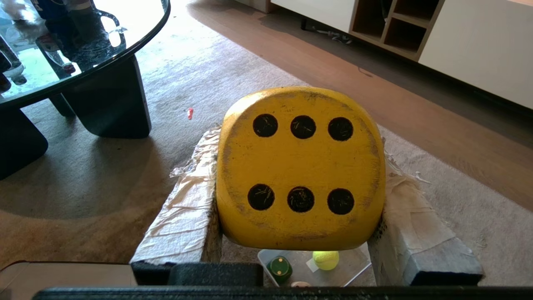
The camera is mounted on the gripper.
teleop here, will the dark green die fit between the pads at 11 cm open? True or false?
true
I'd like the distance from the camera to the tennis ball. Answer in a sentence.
Looking through the camera, the tennis ball is about 66.6 cm away.
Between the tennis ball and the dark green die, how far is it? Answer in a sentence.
Going straight from the dark green die to the tennis ball covers 12.0 cm.
